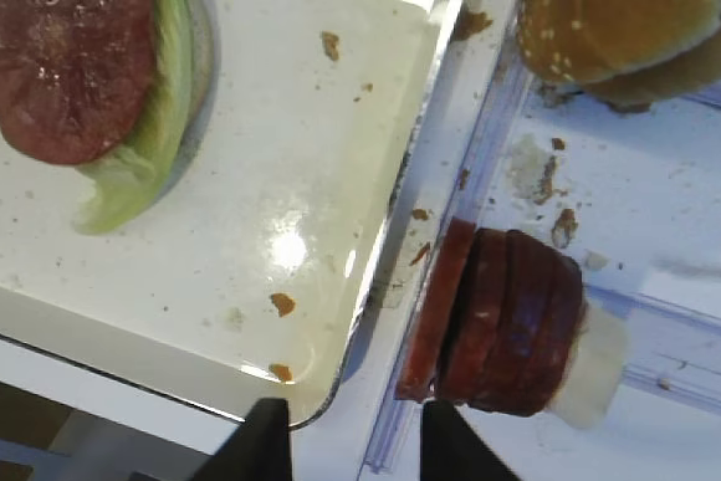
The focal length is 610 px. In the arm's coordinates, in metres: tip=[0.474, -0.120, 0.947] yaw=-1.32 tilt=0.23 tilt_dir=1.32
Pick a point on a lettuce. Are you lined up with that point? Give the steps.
Lettuce: pixel (131, 177)
Going straight down, the gripper lands at: (416, 257)
Offset right in the image ≈ -0.106 m
Offset up in the image ≈ 0.032 m
Image right, in the arm's axes = (cos(yaw), sin(yaw)) = (cos(-1.32), sin(-1.32)) = (0.248, -0.969)
Image up, in the arm's axes = (-sin(yaw), cos(yaw)) = (0.969, 0.248)
Move = offset right * image right + offset up * image up = -0.106 * (0.248, -0.969) + 0.032 * (0.969, 0.248) = (0.005, 0.111) m
Goal = tip + move = (0.474, -0.120) + (0.005, 0.111) = (0.479, -0.009) m
Distance to move = sqrt(0.005^2 + 0.111^2) = 0.111 m
Lined up (within 0.02 m)? 0.111 >= 0.02, so no
